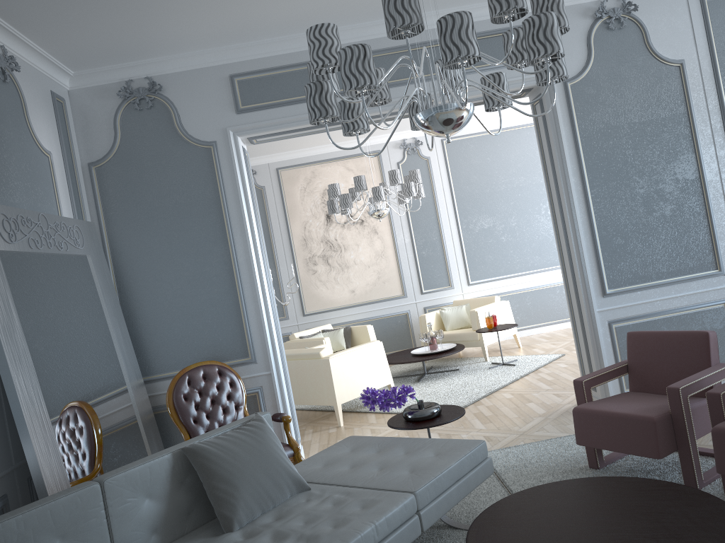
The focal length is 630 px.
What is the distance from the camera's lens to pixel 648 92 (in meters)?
4.12

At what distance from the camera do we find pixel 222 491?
229 centimetres

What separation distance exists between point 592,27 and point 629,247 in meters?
1.47

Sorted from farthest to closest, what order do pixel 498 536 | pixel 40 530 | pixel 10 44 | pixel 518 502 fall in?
pixel 10 44, pixel 518 502, pixel 498 536, pixel 40 530

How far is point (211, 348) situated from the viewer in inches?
157

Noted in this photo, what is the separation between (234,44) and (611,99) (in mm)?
2459

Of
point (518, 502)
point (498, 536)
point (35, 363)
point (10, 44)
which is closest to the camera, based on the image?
point (498, 536)

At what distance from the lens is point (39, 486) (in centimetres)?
248

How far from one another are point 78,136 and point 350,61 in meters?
2.66

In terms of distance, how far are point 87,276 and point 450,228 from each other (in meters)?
4.96

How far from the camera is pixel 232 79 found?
401cm

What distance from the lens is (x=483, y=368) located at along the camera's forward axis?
618cm

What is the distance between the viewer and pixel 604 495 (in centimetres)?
230

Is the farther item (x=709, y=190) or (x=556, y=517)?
(x=709, y=190)

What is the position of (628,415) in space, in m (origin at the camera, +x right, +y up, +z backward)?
(1.19, -0.69, -2.81)

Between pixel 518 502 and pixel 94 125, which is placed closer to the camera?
pixel 518 502

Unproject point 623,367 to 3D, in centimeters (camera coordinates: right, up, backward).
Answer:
(138, -56, -331)

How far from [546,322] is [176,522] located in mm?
6195

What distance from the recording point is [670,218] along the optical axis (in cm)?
412

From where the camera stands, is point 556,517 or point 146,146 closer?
point 556,517

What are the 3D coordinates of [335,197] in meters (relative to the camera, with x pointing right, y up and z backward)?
(-0.26, 0.61, -6.08)

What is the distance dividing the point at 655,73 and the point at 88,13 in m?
3.45

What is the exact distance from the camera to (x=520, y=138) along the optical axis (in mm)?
7774
